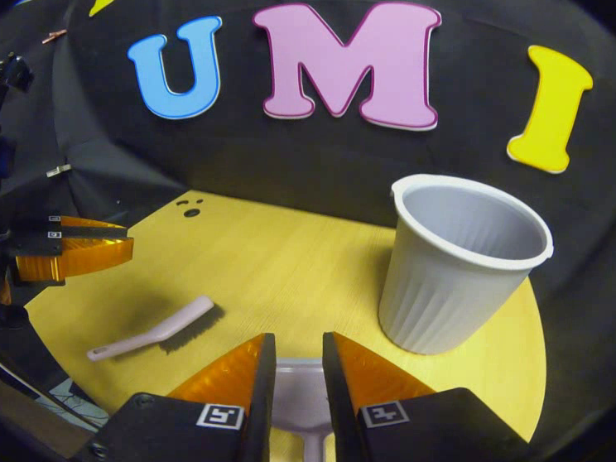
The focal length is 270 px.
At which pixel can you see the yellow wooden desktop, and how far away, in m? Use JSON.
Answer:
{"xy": [278, 267], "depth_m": 0.558}

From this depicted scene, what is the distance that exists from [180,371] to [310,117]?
1.906 ft

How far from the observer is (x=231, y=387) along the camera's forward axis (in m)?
0.088

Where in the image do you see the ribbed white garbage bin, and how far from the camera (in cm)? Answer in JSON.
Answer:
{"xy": [454, 267], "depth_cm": 22.8}

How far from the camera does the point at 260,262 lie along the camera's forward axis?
1.879ft

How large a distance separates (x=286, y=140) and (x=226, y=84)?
196 millimetres

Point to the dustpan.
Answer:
(303, 412)

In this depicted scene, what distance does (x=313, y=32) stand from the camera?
13.05 inches

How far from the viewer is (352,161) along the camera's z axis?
548 millimetres

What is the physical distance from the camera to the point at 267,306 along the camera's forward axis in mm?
467

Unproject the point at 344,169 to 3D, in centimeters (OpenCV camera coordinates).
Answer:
(8.1, -15.5, 57.2)

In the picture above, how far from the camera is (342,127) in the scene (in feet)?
1.600

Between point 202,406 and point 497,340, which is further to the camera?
point 497,340

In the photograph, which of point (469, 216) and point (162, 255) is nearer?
point (469, 216)

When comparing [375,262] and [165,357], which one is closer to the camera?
[165,357]

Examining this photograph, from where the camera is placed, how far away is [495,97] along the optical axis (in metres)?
0.313

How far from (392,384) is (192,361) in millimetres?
392

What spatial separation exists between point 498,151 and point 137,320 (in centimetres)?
78.5

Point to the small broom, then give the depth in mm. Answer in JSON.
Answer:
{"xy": [154, 331], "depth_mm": 337}

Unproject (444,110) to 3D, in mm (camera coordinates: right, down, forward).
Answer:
(243, -237, 377)

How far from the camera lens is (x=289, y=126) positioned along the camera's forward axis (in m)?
0.518
